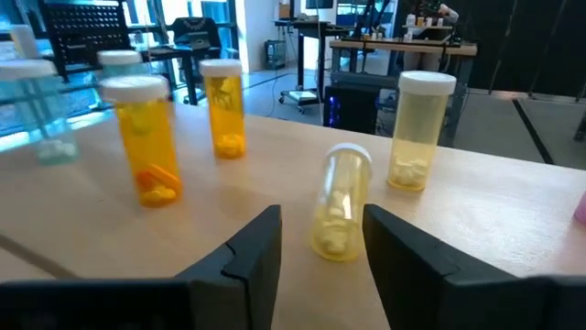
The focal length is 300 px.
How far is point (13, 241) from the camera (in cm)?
13.0
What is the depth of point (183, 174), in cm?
18.4
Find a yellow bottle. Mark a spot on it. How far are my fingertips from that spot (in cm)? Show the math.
Where the fingertips would meet: pixel (327, 215), depth ≈ 10.9 cm
Yellow bottle: pixel (426, 87), depth ≈ 14.0 cm
Forward = object depth - fingertip depth = 14.0 - 10.9 = 3.1 cm
Right of the fingertips ≈ 5.0 cm
Down from the fingertips ≈ -5.5 cm
Total distance = √(forward² + right² + down²) = √(3.1² + 5.0² + (-5.5)²) = 8.1 cm
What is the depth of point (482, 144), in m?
2.784
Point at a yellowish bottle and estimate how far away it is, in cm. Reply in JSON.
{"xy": [221, 71], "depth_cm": 17.5}
